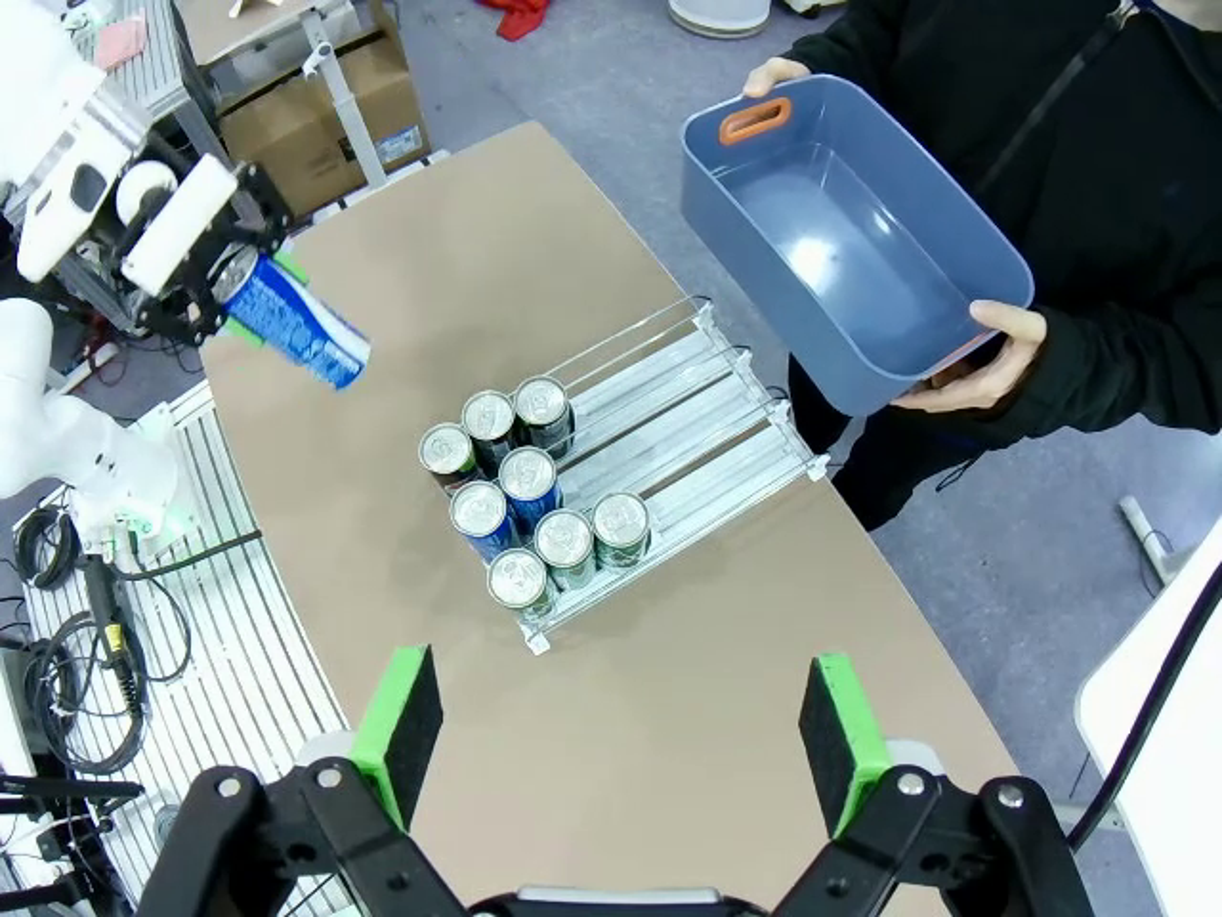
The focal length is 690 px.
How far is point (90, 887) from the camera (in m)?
0.677
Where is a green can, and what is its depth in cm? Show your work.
Pixel: (621, 514)
Opposite edges: (594, 530), (650, 530)
Size in pixels = 650 - 594 = 56 px
Physical size ≈ 4.8 cm
Distance = focal length · physical size / size in pixels = 690 · 4.8 / 56 = 59.1 cm
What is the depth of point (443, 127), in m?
2.074
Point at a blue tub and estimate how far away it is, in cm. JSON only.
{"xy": [850, 237], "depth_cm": 58.9}
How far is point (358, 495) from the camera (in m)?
0.758
